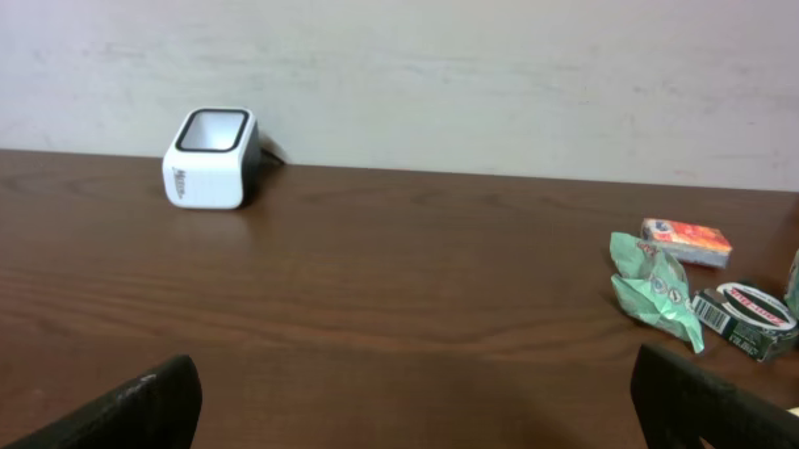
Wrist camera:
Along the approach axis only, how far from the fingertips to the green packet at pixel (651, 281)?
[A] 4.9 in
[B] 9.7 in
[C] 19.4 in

[B] 9.7 in

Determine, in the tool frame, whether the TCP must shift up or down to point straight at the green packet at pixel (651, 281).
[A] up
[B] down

[B] down

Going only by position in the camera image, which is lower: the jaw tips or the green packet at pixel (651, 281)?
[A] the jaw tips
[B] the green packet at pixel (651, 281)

[A] the jaw tips

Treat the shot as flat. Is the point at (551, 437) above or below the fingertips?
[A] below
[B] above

[A] below

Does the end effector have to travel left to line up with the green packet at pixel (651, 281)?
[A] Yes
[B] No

[B] No

